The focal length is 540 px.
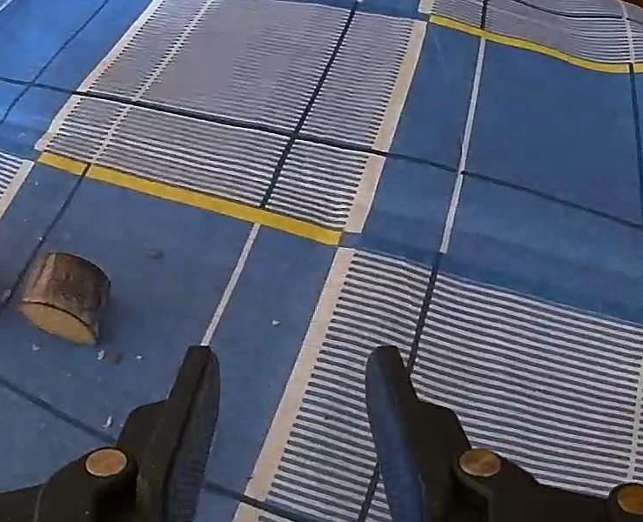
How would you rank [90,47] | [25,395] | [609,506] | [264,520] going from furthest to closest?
[90,47] → [25,395] → [264,520] → [609,506]

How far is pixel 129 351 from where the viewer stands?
201mm

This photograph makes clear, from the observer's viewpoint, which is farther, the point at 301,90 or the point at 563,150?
the point at 301,90

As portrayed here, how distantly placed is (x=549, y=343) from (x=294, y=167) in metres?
0.13

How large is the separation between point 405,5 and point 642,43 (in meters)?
0.15

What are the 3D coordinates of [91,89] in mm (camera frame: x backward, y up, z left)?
(-275, 97, 131)

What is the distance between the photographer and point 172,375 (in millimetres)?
195

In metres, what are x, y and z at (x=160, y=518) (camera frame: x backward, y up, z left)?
(-0.070, -0.038, 0.023)

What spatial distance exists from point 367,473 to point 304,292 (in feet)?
0.25

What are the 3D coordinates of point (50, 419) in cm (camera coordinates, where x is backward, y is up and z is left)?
(-18.5, -6.5, 10.5)

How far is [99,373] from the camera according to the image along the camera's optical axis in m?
0.20

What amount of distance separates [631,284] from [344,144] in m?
0.14

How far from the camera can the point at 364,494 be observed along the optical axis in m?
0.17

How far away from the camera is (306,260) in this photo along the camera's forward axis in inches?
8.58

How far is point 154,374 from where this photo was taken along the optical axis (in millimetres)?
196

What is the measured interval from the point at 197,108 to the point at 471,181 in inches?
5.58

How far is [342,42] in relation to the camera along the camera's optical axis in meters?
0.28

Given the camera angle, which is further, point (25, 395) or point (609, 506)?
point (25, 395)

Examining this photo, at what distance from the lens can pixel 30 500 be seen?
7.0 cm

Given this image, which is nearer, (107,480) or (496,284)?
(107,480)

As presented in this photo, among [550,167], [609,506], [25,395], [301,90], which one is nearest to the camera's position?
[609,506]

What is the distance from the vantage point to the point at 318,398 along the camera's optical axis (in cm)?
18.9

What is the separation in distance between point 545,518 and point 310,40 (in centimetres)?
27.3
